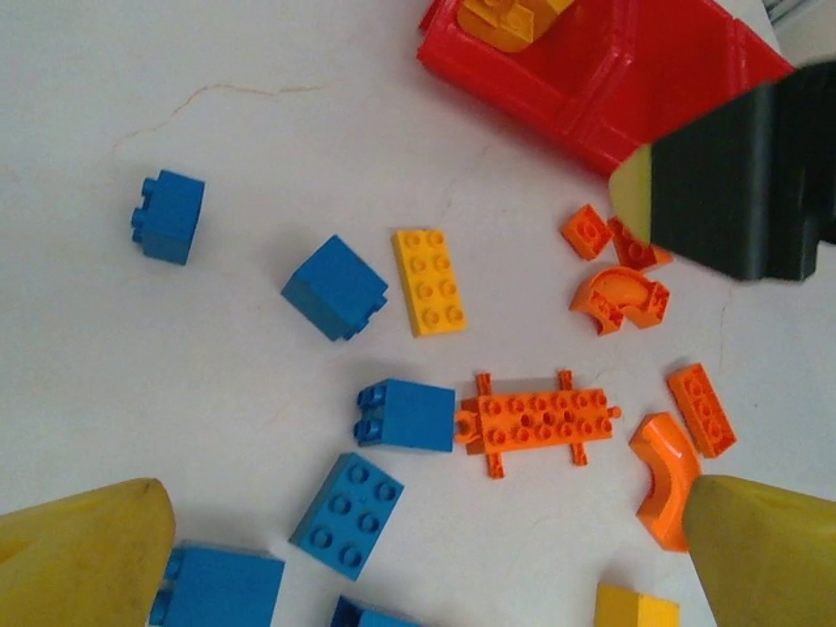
width across one of the blue bricks:
4.2 cm.
which nearer the blue bricks vs the orange studded plate:
The blue bricks.
the orange arch depth value:
33.7 cm.
